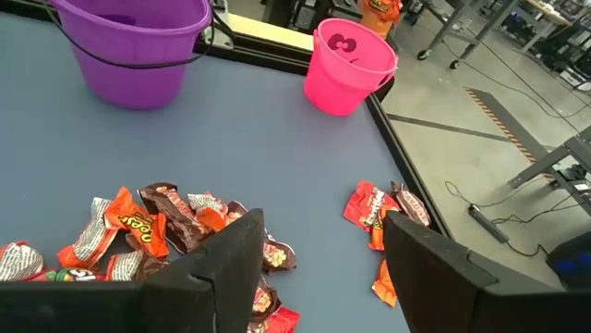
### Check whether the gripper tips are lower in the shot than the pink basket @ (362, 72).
Yes.

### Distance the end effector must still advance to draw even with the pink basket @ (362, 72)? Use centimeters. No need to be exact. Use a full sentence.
Ignoring sideways offset, the pink basket @ (362, 72) is ahead of the fingertips along the gripper's pointing direction by 39 cm.

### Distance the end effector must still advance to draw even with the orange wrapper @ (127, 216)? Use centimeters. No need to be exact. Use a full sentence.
Ignoring sideways offset, the orange wrapper @ (127, 216) is ahead of the fingertips along the gripper's pointing direction by 14 cm.

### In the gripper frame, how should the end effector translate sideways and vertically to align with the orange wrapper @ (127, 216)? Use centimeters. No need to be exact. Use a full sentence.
To center the orange wrapper @ (127, 216) on the tool axis, the gripper moves 16 cm left and 8 cm down.

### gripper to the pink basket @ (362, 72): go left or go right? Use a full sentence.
Relative to the end effector, the pink basket @ (362, 72) falls on the right.

